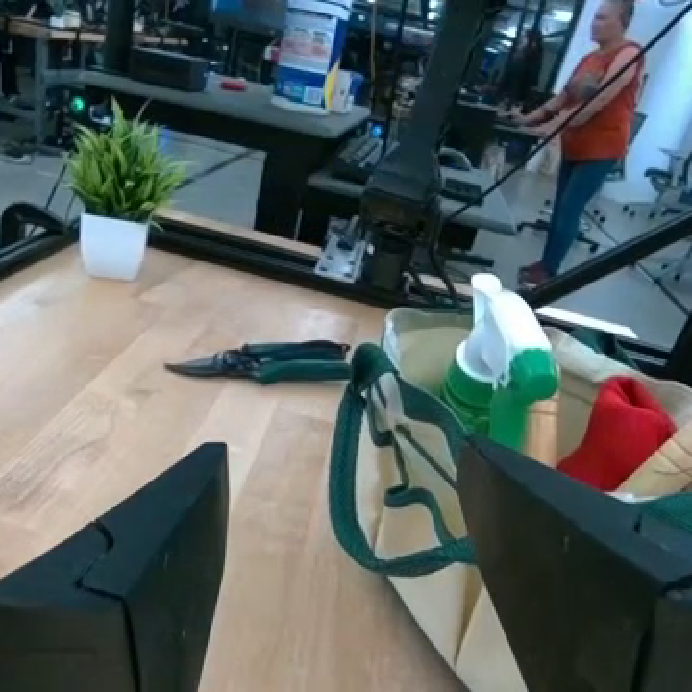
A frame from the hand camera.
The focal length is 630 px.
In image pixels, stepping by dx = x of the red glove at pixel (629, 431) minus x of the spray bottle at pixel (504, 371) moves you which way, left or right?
right
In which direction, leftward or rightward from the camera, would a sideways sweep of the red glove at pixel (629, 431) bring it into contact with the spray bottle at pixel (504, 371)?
leftward
